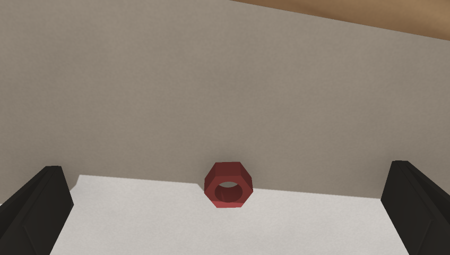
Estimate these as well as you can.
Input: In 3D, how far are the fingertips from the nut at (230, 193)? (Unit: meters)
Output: 0.004
